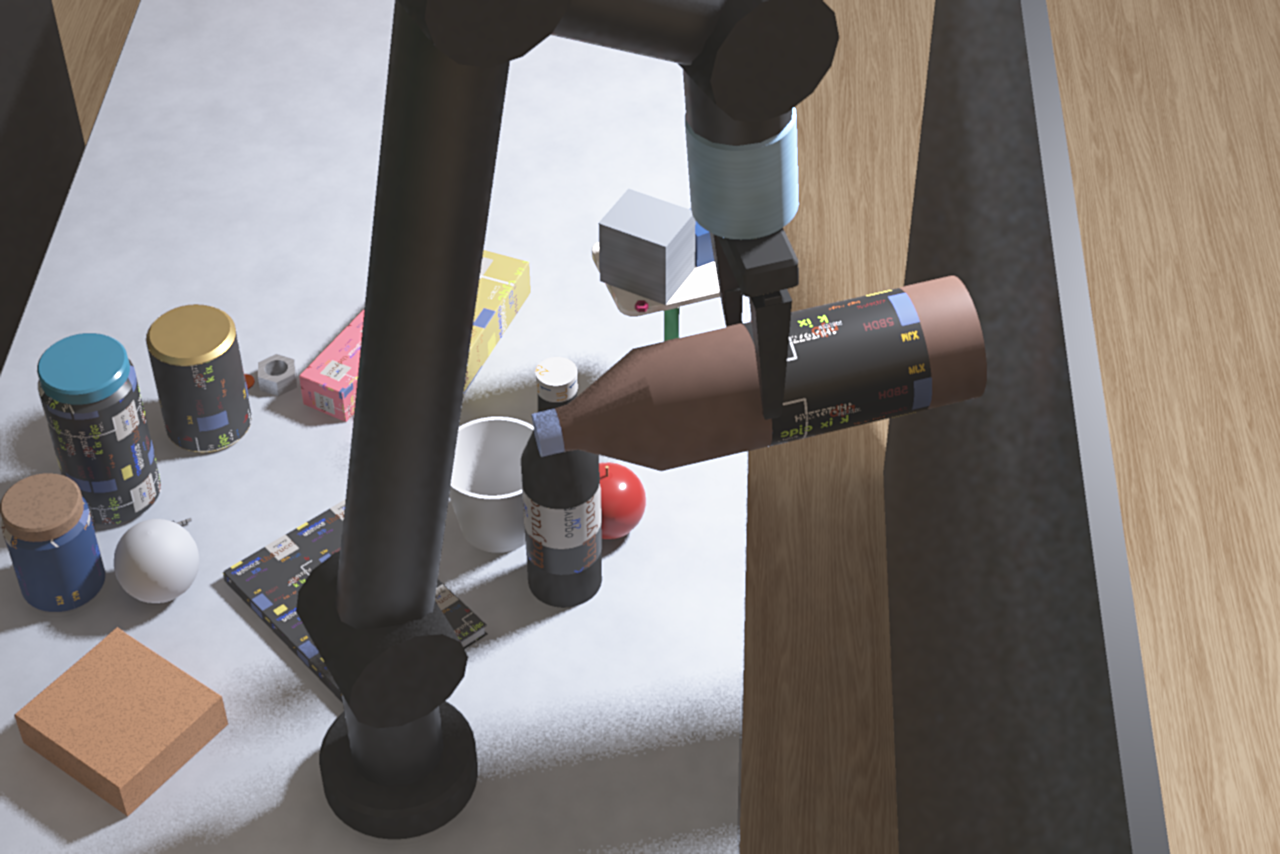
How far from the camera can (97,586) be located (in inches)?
67.62

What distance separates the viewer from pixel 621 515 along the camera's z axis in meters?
1.732

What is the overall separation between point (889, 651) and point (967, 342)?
1341mm

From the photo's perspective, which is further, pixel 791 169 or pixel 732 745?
pixel 732 745

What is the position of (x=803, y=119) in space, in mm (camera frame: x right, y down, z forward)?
(270, -508, 3569)

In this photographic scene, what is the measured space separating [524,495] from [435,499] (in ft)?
0.924

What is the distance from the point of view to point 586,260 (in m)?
2.015

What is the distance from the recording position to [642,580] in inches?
68.39

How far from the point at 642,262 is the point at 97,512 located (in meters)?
0.490

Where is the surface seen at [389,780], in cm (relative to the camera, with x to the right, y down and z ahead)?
(-17.9, 25.3, 154.8)

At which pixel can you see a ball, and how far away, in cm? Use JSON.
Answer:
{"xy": [156, 561], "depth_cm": 167.7}

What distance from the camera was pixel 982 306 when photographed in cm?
190.4

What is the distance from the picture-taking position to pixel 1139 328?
320.6cm

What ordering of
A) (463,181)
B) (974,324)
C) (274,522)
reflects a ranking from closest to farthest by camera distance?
(463,181) < (974,324) < (274,522)

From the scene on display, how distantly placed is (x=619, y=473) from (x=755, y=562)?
1.162 metres

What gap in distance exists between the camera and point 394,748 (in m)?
1.522

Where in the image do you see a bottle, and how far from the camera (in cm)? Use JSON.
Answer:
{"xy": [561, 505], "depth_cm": 163.3}

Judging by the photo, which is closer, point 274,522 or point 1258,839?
point 274,522

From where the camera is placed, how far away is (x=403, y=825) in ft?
5.075
